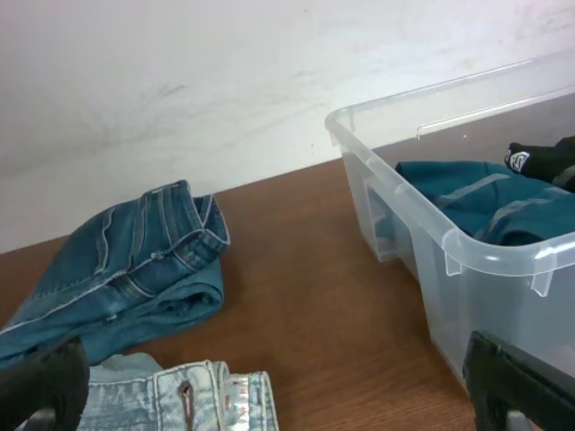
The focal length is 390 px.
* **depth at the spot at (x=537, y=228):** 10.0 inches
* **the spot at (x=194, y=241) distance from lens:** 15.1 inches
* **camera proximity the spot at (x=453, y=290) vs the spot at (x=345, y=296):** the spot at (x=453, y=290)
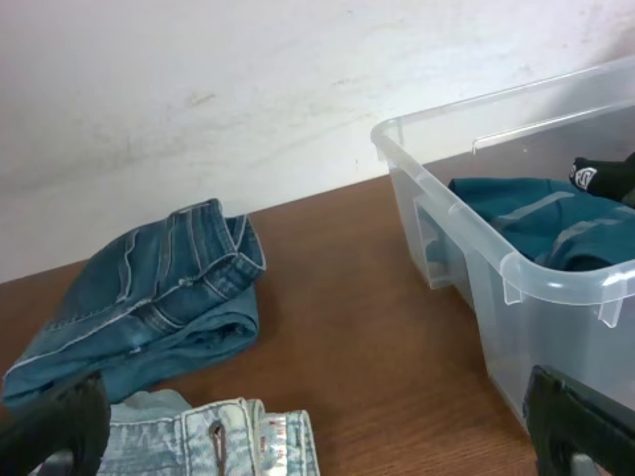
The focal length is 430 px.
* **depth at the spot at (x=320, y=224):** 21.6 inches
* **the spot at (x=344, y=243) distance from lens:** 19.4 inches
* **camera proximity the spot at (x=435, y=238) vs the spot at (x=384, y=197):** the spot at (x=435, y=238)
